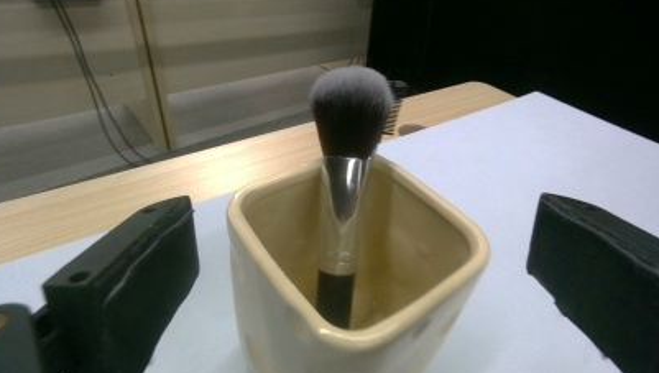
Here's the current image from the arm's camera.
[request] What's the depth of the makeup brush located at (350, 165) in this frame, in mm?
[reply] I'd say 147 mm.
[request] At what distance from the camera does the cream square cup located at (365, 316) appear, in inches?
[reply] About 8.4 in.
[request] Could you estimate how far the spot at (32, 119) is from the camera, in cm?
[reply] Somewhere near 107.5 cm.
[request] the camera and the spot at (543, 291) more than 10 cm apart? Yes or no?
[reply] Yes
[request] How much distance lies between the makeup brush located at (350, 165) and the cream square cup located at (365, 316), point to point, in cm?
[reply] They're about 11.1 cm apart.
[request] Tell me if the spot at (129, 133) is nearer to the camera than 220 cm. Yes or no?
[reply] Yes
